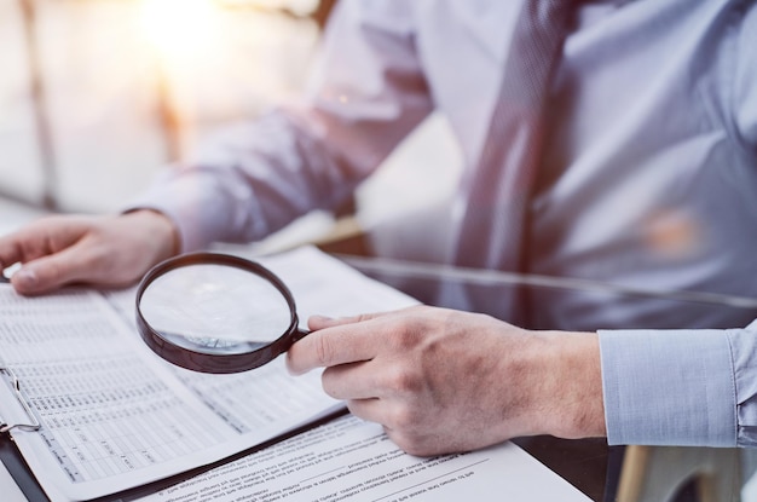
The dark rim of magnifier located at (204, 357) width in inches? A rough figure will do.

3

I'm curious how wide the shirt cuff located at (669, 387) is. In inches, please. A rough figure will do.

3

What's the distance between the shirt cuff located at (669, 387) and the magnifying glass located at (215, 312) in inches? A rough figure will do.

10

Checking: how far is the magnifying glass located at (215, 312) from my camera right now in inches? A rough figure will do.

24

